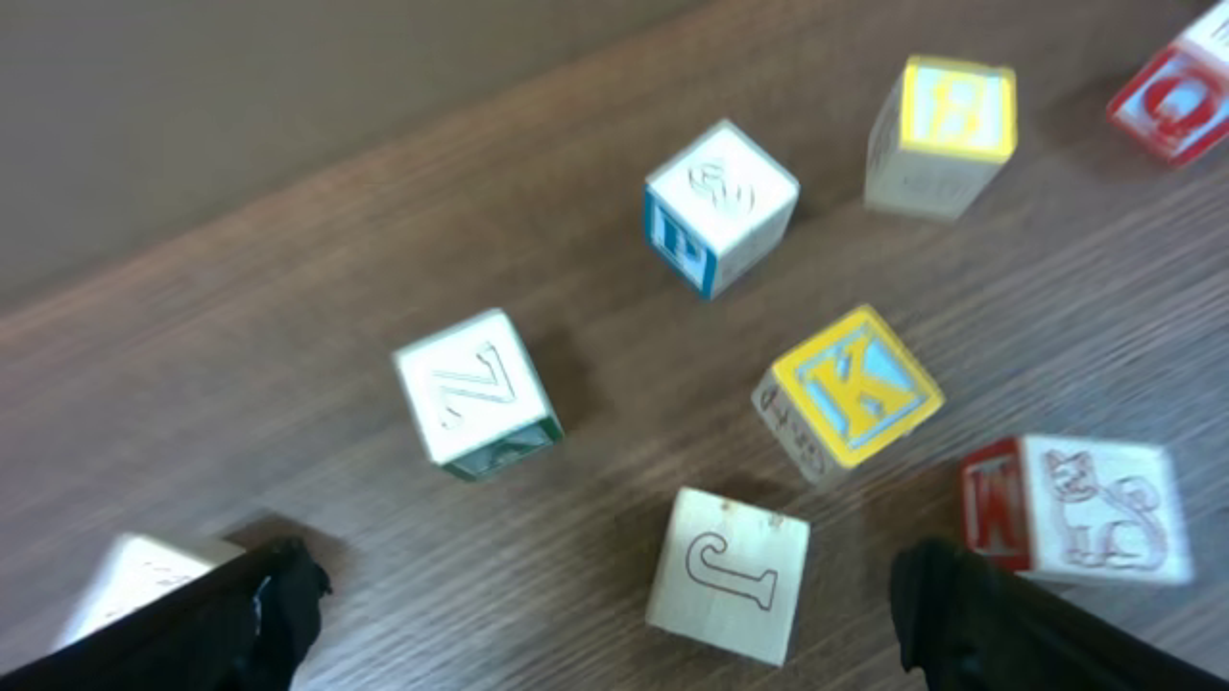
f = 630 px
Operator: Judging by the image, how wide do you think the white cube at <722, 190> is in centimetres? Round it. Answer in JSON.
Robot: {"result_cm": 4}
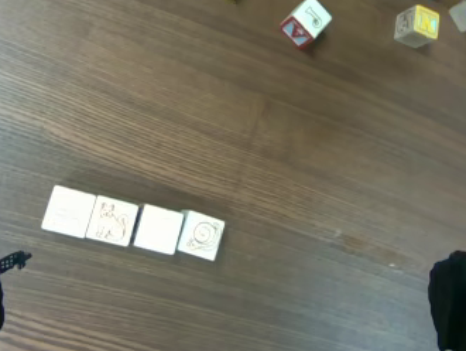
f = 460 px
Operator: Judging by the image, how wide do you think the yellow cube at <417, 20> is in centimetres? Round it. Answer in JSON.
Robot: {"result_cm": 4}
